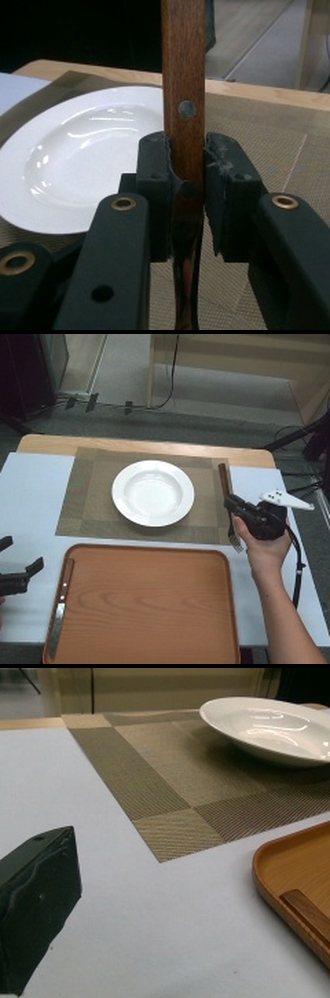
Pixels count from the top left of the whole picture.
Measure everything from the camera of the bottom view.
Input: What is the depth value of the placemat located at (189,785), in cm? Tell me briefly.
Output: About 28.7 centimetres from the camera.
Input: Looking from the camera, how much further away is the plate located at (288,728) than the spot at pixel (271,769), in cm? Tell me briefly.
Output: 7.8 centimetres farther.
Input: the spot at pixel (187,707) further than 100 centimetres from cam
Output: Yes.
Input: Compute the depth of the spot at pixel (317,961) in camera coordinates. Give it in cm. Tell me briefly.
Output: Close to 14.9 centimetres.
Input: Along the viewing direction, how far away is the spot at pixel (113,935), in cm? Tell me briefly.
Output: Somewhere near 15.8 centimetres.
